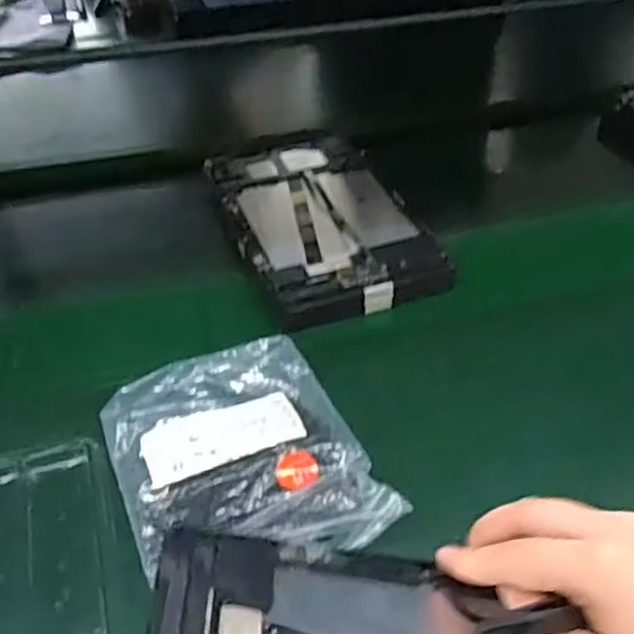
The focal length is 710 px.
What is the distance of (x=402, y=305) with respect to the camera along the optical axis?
1.874 feet

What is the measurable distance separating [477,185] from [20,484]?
3.079 ft

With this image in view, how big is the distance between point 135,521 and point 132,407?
78 millimetres

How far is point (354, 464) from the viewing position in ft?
1.41

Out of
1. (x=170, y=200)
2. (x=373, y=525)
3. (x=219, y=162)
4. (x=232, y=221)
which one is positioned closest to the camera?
(x=373, y=525)

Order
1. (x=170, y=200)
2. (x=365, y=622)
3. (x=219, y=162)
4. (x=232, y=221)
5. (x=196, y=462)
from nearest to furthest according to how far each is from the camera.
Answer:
1. (x=365, y=622)
2. (x=196, y=462)
3. (x=232, y=221)
4. (x=219, y=162)
5. (x=170, y=200)

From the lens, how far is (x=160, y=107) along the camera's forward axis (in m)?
1.36

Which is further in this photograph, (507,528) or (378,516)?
(378,516)

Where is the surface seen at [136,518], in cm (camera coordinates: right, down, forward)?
(-10.6, 11.9, 41.5)

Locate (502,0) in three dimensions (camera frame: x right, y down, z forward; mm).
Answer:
(267, -453, 1035)

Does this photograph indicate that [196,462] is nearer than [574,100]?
Yes

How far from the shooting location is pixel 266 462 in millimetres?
435

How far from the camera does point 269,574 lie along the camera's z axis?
0.897ft

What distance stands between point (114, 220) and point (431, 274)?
537 mm

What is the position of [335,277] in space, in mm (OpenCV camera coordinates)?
(15, -31, 562)

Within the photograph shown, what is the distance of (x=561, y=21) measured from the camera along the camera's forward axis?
158.8 cm

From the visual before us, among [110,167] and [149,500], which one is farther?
[110,167]

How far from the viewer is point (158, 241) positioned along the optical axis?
3.264ft

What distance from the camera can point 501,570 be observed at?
10.72 inches

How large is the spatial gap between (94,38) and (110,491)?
81.9cm

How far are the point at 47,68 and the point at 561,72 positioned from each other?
3.843ft

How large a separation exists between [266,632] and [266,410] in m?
0.21

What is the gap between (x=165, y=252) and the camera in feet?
3.27
